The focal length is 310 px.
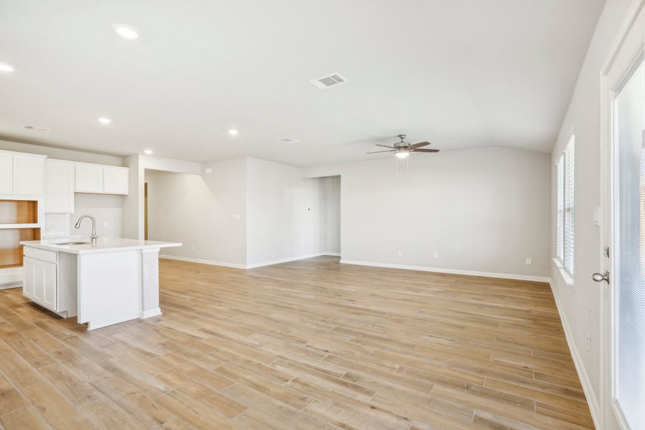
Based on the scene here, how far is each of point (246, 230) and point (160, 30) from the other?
17.6 ft

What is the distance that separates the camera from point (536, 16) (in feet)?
6.61

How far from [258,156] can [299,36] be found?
5221mm

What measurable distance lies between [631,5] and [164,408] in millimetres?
3275

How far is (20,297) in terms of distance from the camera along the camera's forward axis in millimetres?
4852

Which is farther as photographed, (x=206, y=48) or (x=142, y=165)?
(x=142, y=165)

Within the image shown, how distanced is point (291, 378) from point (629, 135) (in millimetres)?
2526

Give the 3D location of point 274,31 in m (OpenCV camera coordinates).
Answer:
(-0.36, -1.39, 2.36)

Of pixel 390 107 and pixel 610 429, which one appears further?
pixel 390 107

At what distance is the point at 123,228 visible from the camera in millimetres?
7586

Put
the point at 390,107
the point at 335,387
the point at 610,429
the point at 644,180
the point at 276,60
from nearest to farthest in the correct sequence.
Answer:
the point at 644,180, the point at 610,429, the point at 335,387, the point at 276,60, the point at 390,107

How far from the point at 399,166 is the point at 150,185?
7.32m

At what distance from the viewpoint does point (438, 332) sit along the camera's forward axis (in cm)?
338

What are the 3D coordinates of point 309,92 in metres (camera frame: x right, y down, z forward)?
(-0.14, -1.40, 3.56)

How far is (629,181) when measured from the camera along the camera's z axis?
140 centimetres

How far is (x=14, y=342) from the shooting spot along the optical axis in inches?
121

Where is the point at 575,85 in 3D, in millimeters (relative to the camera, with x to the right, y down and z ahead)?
(2349, -1199, 2900)

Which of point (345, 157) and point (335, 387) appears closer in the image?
point (335, 387)

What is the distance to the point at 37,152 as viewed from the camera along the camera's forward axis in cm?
624

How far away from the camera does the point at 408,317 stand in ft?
12.8

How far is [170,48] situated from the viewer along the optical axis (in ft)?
8.58

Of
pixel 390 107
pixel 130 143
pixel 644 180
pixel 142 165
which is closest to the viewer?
pixel 644 180

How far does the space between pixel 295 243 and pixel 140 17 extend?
7129 mm
